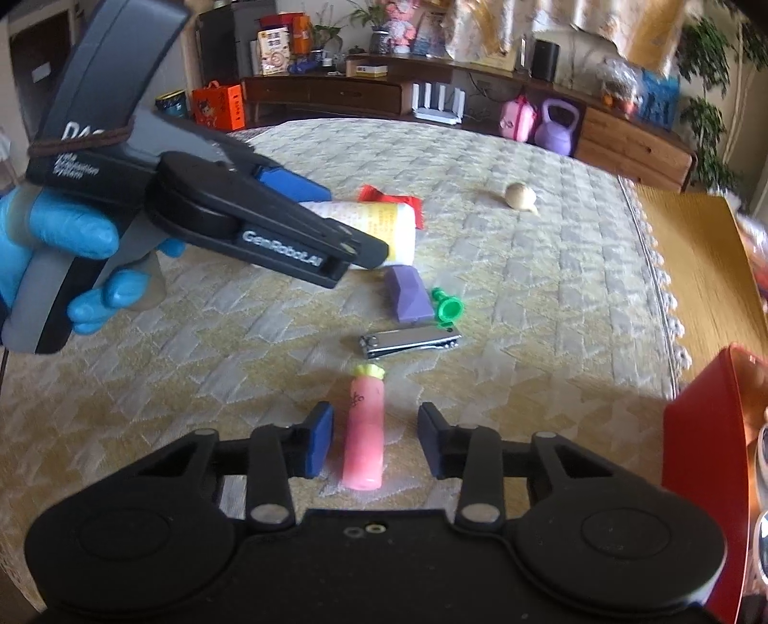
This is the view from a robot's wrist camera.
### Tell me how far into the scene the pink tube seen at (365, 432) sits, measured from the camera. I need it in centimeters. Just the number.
15.1

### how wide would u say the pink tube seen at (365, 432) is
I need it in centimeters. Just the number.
1.7

